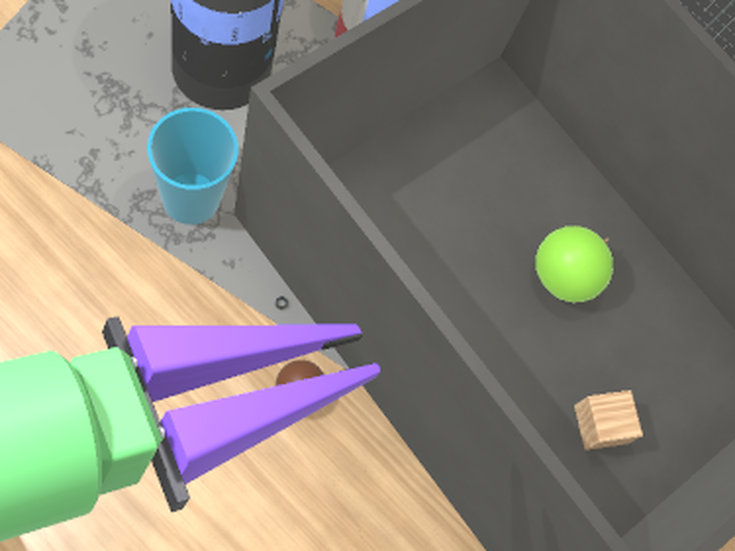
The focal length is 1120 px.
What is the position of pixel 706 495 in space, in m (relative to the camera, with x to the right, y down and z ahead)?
(0.237, 0.153, 0.800)

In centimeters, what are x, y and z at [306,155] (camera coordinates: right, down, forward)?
(-3.9, -7.7, 71.5)

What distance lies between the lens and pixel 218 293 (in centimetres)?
90.6

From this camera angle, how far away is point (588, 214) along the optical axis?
97.9 centimetres

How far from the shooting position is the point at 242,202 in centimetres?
89.1

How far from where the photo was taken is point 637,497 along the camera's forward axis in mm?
903

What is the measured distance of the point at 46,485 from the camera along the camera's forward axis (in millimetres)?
433

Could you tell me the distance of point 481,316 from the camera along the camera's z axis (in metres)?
0.932

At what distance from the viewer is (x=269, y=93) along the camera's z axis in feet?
2.380

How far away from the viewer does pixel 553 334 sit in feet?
3.075
